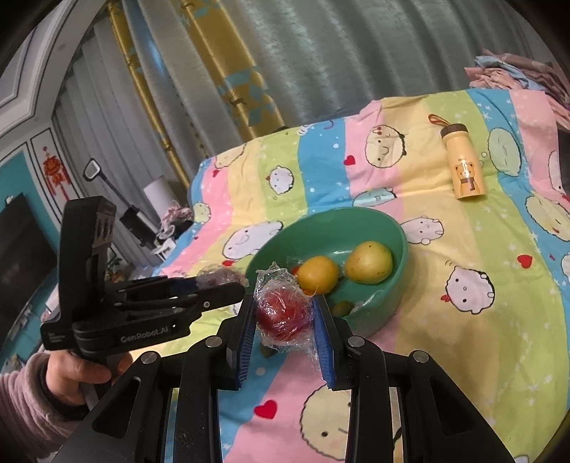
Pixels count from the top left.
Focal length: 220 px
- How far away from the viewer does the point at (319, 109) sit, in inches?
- around 30.9 inches
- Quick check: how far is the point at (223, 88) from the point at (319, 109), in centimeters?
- around 47.6 centimeters
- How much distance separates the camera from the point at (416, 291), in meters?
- around 0.230 meters
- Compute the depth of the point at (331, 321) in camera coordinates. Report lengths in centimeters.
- around 8.8 centimeters
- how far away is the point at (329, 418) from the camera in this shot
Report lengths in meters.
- around 0.157 meters
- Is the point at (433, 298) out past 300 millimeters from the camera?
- no
